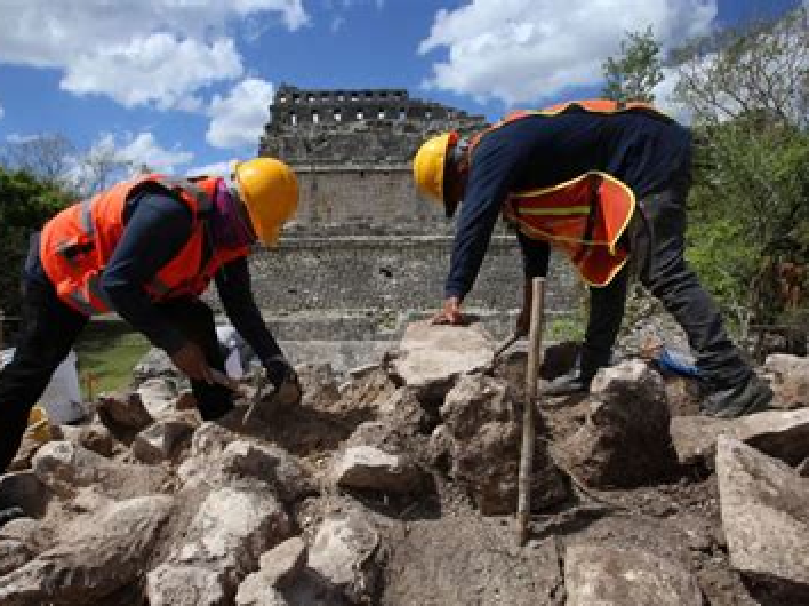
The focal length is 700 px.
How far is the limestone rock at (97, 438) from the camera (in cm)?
376.6
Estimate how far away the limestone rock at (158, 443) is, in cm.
334.2
